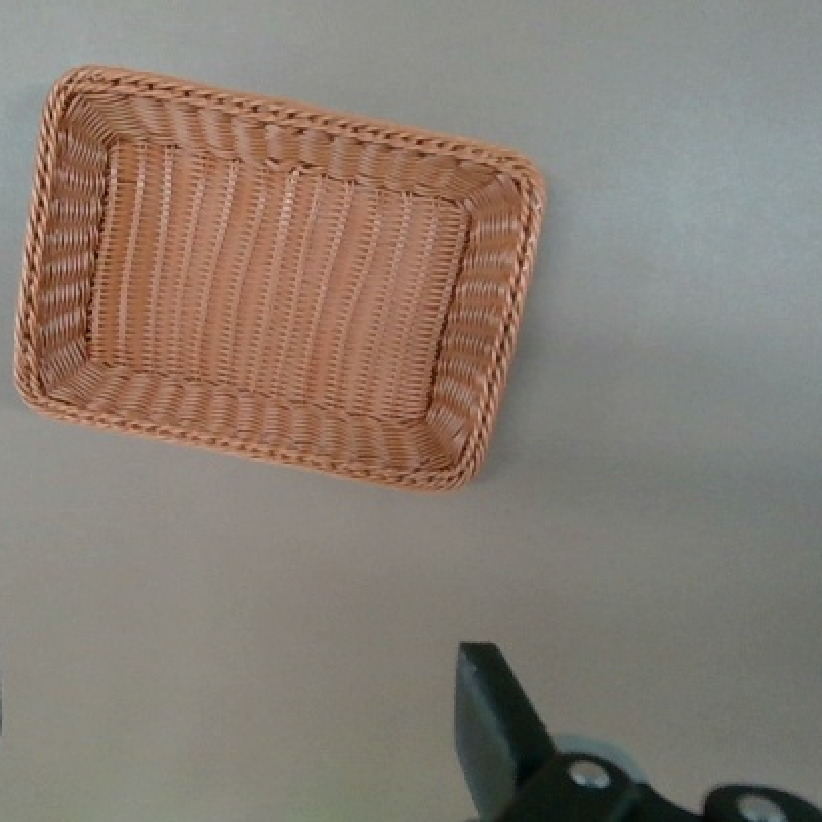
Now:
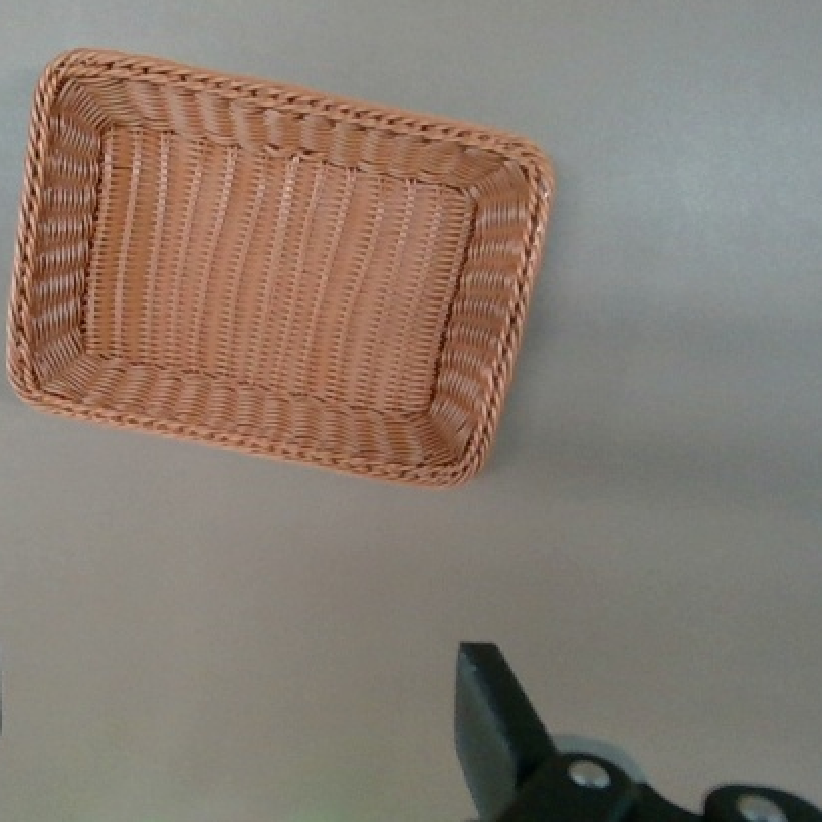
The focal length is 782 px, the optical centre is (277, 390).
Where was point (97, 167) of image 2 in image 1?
[103, 180]
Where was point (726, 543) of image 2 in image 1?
[718, 548]
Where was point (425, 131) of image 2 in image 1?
[420, 145]
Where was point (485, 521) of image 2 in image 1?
[481, 526]
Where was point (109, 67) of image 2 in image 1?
[115, 83]
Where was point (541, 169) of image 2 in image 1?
[533, 182]
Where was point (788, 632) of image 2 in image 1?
[780, 636]
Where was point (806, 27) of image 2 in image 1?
[788, 46]
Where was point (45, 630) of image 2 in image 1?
[48, 633]
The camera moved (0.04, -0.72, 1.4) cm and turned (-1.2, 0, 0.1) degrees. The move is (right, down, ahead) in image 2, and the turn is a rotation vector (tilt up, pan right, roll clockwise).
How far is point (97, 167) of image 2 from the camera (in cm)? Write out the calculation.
Same point in image 1: (103, 180)
Lens distortion: small
Corrected for the turn = (103, 180) rotated by (1.2, 0, -0.1) degrees = (102, 163)
Parallax in x = 102 - 97 = 5 px, too small to triangulate
Depth: about 56.5 cm
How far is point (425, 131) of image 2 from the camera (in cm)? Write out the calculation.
Same point in image 1: (420, 145)
Lens distortion: small
Corrected for the turn = (420, 145) rotated by (1.2, 0, -0.1) degrees = (421, 127)
Parallax in x = 421 - 425 = -4 px, too small to triangulate
Depth: about 50.4 cm
